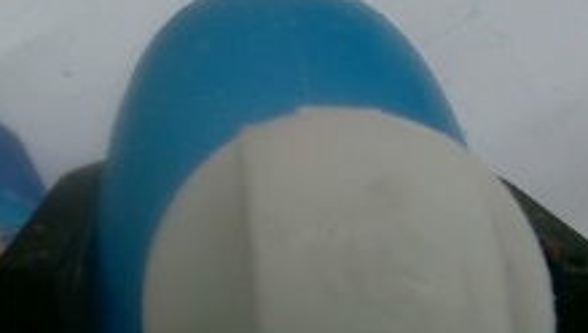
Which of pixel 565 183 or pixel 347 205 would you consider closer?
pixel 347 205

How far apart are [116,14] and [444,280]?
444 millimetres

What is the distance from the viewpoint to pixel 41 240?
7.3 centimetres

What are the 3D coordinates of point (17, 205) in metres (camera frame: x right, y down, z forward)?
(-0.160, 0.023, 0.320)

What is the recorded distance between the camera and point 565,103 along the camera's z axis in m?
0.473

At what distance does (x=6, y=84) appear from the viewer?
432mm

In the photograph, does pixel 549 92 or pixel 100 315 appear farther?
pixel 549 92

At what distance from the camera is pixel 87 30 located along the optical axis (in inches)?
17.54

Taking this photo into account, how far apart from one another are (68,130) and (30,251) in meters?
0.389

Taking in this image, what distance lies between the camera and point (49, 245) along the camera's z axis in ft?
0.236

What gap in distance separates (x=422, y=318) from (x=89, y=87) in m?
0.427

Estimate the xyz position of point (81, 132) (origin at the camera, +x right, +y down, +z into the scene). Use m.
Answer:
(-0.163, -0.026, 0.432)

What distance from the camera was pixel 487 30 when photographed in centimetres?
47.8

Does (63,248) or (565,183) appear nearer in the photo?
(63,248)

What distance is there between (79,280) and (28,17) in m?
0.435

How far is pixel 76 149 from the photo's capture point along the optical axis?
42.9 cm

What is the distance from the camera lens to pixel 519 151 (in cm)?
46.3
